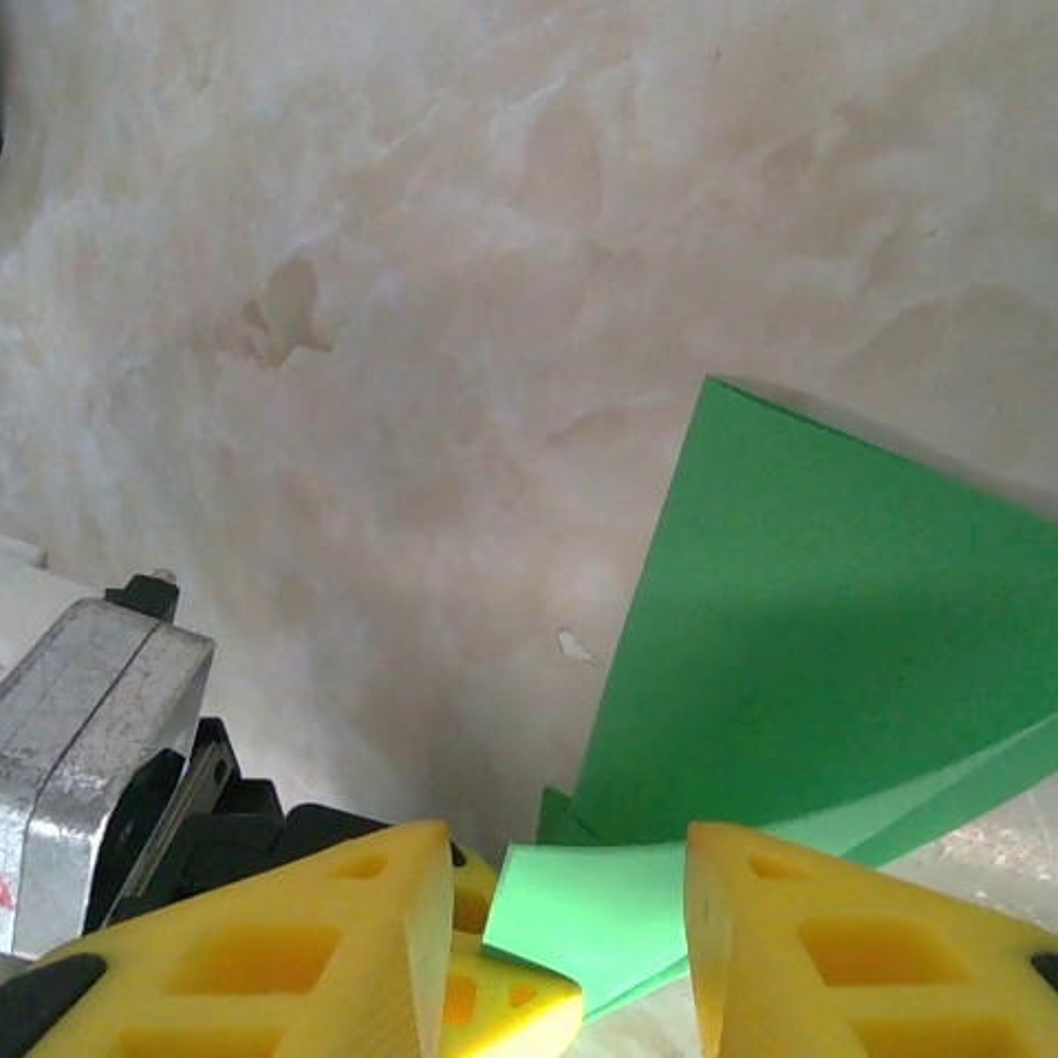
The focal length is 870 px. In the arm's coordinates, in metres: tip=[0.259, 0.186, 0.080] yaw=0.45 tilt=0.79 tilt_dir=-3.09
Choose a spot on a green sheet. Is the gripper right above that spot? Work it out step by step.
Green sheet: at (865, 649)
Going straight down, the gripper lands at: (850, 700)
Offset right in the picture ≈ 0.001 m
Offset up in the picture ≈ 0.009 m
Picture right, in the arm's axes = (cos(yaw), sin(yaw)) = (cos(0.45), sin(0.45)) = (0.900, 0.435)
Picture up, in the arm's axes = (-sin(yaw), cos(yaw)) = (-0.435, 0.900)
Move = offset right × picture right + offset up × picture up = 0.001 × (0.900, 0.435) + 0.009 × (-0.435, 0.900) = (-0.003, 0.009) m
Target = tip + move = (0.259, 0.186) + (-0.003, 0.009) = (0.256, 0.195) m
Length of the move = √((-0.003)² + 0.009²) = 0.009 m
Lined up (within 0.02 m)? 0.009 < 0.02, so yes
